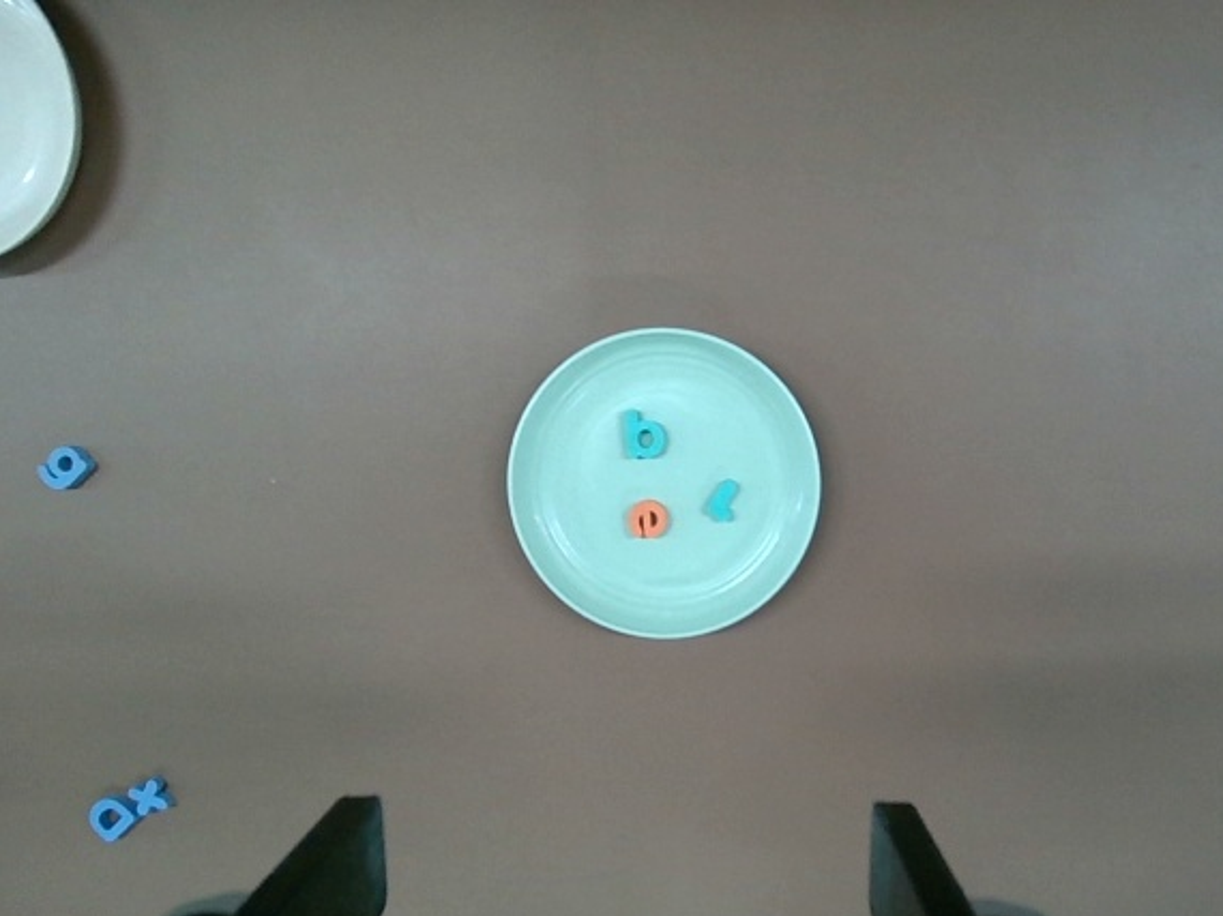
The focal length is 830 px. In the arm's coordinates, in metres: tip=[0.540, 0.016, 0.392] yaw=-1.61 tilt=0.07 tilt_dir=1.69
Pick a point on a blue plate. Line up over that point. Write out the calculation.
Blue plate: at (664, 460)
Spot straight below the gripper: (708, 533)
Offset right in the picture ≈ -0.029 m
Offset up in the picture ≈ 0.049 m
Picture right, in the arm's axes = (cos(yaw), sin(yaw)) = (cos(-1.61), sin(-1.61)) = (-0.039, -0.999)
Picture up, in the arm's axes = (-sin(yaw), cos(yaw)) = (0.999, -0.039)
Move = offset right × picture right + offset up × picture up = -0.029 × (-0.039, -0.999) + 0.049 × (0.999, -0.039) = (0.050, 0.027) m
New position = tip + move = (0.540, 0.016) + (0.050, 0.027) = (0.590, 0.043) m
Distance to move = √(0.050² + 0.027²) = 0.057 m
Lined up before moving (within 0.02 m)? 0.057 ≥ 0.02, so no
